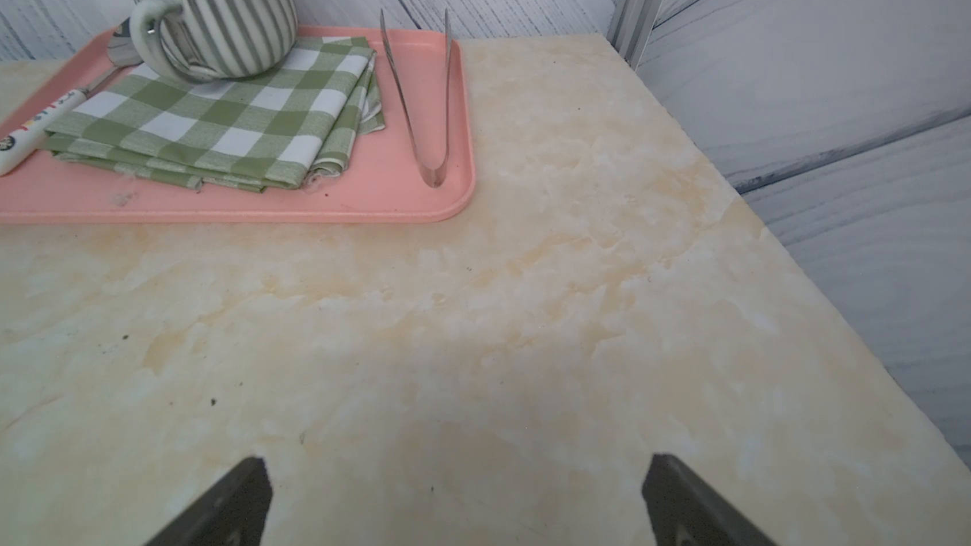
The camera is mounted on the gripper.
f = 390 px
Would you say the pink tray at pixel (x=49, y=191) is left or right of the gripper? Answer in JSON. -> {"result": "left"}
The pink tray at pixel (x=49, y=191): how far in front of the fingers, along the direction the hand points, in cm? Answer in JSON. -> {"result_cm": 15.8}
